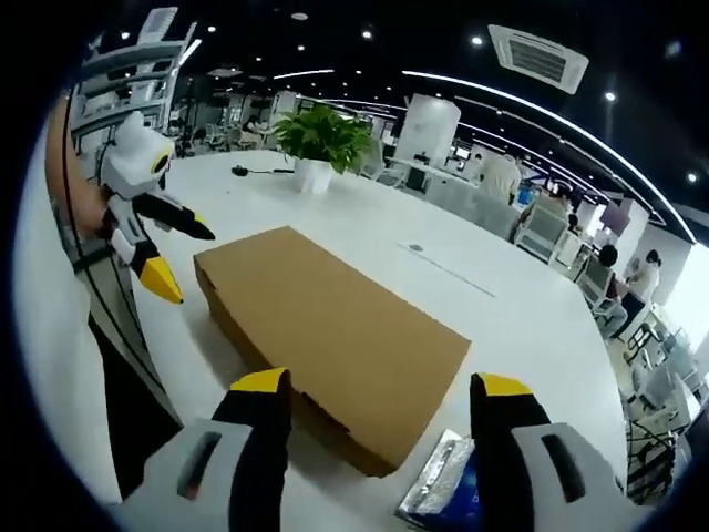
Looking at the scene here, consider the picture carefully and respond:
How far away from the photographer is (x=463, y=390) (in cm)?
26.9

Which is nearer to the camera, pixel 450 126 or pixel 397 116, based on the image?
pixel 450 126

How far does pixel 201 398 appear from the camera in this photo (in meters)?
0.17

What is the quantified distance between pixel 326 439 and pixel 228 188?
2.735ft

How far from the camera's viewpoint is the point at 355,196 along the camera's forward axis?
879mm

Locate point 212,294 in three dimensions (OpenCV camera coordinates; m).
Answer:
(-0.169, 0.025, 0.204)

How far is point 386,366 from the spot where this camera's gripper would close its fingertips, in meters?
0.05

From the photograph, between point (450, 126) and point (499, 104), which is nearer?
point (499, 104)

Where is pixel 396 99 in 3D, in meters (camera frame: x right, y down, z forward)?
(0.609, -4.388, 4.773)

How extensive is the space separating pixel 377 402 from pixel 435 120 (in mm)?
5474

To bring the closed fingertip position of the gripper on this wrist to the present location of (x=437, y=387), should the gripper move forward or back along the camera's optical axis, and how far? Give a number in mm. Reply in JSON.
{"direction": "forward", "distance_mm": 38}

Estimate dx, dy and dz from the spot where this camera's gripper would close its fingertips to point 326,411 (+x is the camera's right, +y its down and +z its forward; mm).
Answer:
(-42, 38, 5)

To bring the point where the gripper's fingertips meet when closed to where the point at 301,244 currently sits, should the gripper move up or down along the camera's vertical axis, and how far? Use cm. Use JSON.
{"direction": "up", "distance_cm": 9.0}

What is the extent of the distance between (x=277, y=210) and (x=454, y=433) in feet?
2.13

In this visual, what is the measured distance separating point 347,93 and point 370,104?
0.77m

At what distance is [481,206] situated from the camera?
1217 mm

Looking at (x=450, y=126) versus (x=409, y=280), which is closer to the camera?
(x=409, y=280)

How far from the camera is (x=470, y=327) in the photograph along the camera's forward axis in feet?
1.26

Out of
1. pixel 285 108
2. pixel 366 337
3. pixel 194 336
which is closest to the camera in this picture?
pixel 366 337

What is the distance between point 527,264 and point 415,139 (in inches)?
189.97

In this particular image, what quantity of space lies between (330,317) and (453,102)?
5.83 m

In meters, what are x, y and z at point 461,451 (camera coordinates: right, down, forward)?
(0.101, 0.205, 0.191)

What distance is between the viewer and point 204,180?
2.411 ft

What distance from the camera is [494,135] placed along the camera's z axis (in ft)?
14.57

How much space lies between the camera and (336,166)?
712 mm

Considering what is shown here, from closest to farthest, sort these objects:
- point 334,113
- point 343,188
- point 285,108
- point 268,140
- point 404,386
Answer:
point 404,386
point 334,113
point 343,188
point 268,140
point 285,108

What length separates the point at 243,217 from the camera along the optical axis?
0.53 meters
